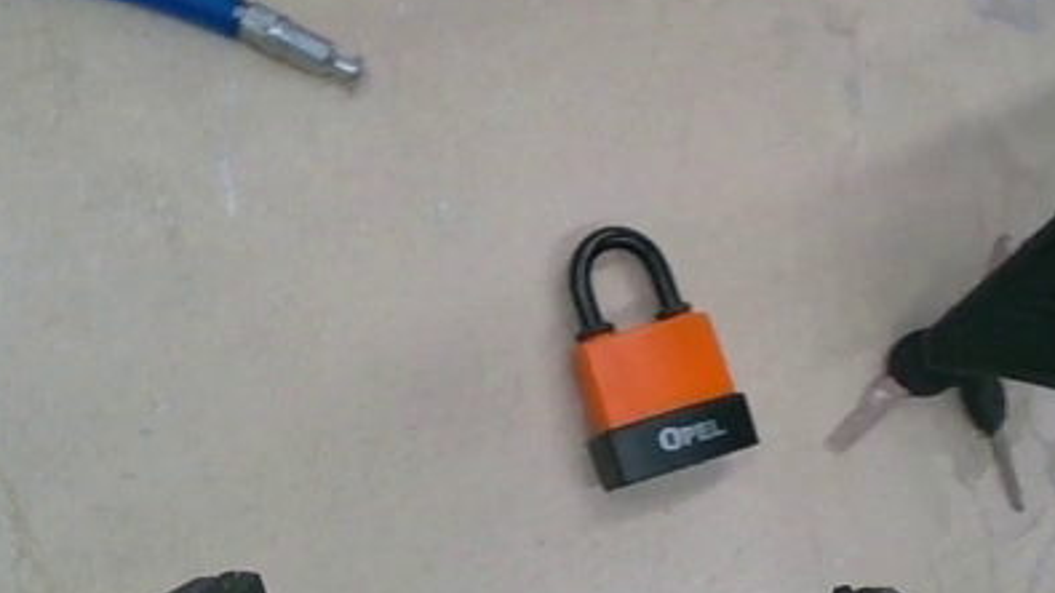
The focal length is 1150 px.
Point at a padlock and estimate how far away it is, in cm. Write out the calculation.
Location: (669, 420)
Endpoints: (607, 227), (680, 467)
Apparent size = √((680 − 607)² + (467 − 227)²) = 251 px
Real size ≈ 7.3 cm
Distance from the camera = focal length × real size / apparent size = 1150 × 7.3 / 251 = 33.4 cm
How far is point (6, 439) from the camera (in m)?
0.271
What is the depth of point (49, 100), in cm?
28.3
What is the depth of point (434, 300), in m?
0.316
